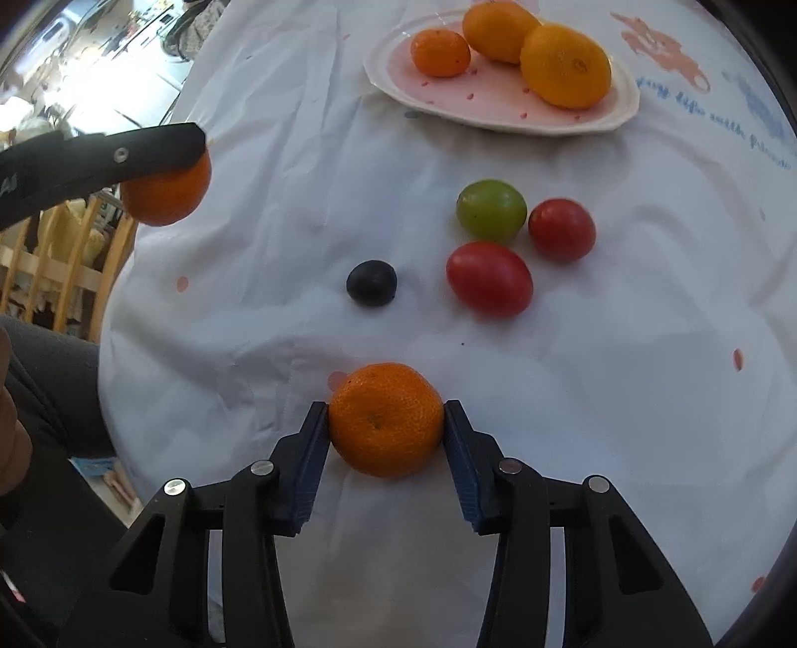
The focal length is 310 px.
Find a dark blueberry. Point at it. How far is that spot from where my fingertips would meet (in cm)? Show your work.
Where the fingertips would meet: at (389, 416), depth ≈ 12.9 cm
Dark blueberry: at (372, 282), depth ≈ 14.1 cm
Forward = object depth - fingertip depth = 14.1 - 12.9 = 1.2 cm
Right of the fingertips ≈ -0.8 cm
Down from the fingertips ≈ -5.9 cm
Straight-line distance = √(forward² + right² + down²) = √(1.2² + (-0.8)² + (-5.9)²) = 6.1 cm
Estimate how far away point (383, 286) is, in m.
0.141
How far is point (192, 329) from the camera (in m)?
0.161
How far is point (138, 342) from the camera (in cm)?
17.2
